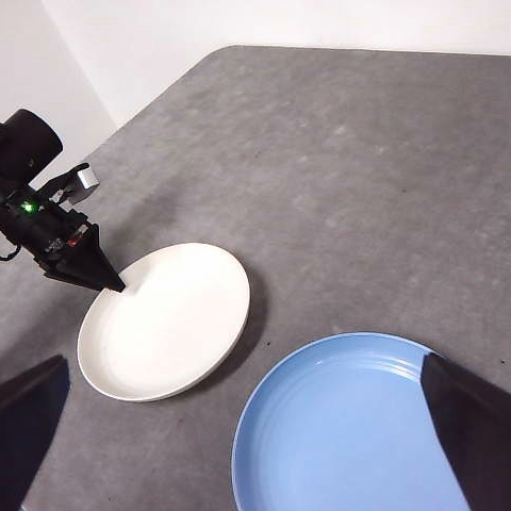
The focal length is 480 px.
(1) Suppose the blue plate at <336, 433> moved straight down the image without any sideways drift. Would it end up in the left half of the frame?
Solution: No.
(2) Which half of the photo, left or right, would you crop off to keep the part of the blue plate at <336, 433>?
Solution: Left.
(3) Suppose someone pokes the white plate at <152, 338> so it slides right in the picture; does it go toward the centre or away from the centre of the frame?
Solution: Toward the centre.
